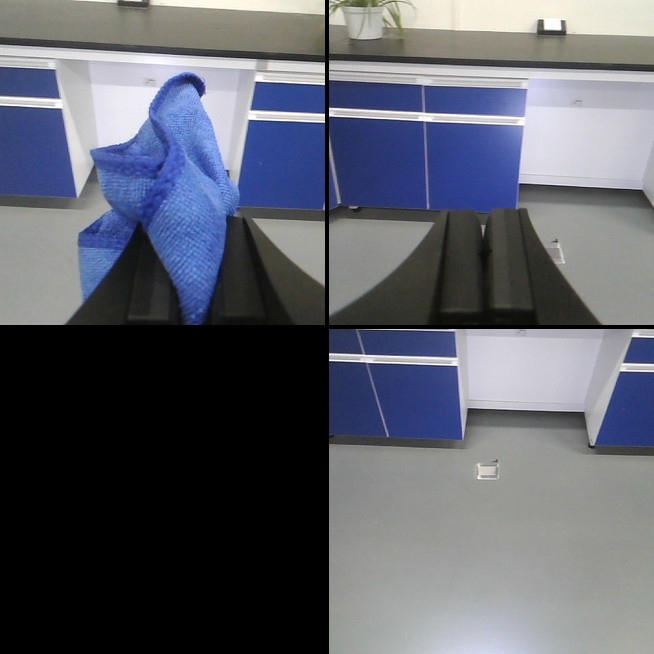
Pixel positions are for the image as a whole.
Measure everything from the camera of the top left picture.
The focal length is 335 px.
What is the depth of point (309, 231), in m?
1.473
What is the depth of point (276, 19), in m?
1.528
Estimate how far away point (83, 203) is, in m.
1.523
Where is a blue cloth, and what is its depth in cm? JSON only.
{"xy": [175, 189], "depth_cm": 9.5}
